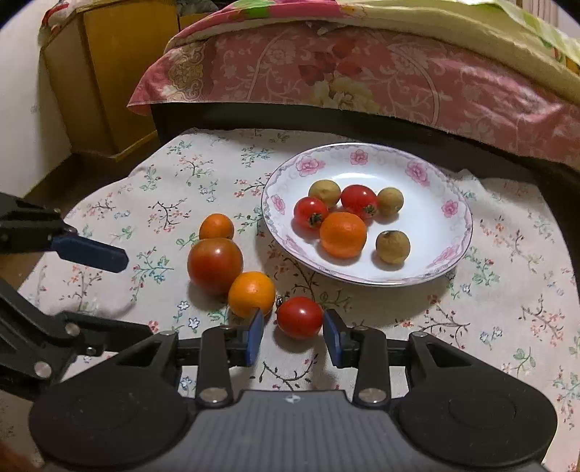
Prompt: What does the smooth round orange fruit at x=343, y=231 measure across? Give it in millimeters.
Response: Around 35 millimeters.

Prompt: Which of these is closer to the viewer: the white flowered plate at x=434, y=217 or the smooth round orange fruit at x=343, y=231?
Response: The smooth round orange fruit.

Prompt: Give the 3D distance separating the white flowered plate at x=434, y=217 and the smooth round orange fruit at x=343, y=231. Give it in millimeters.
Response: Around 101 millimeters.

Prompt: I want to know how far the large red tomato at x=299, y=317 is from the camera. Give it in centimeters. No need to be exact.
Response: Around 15 centimeters.

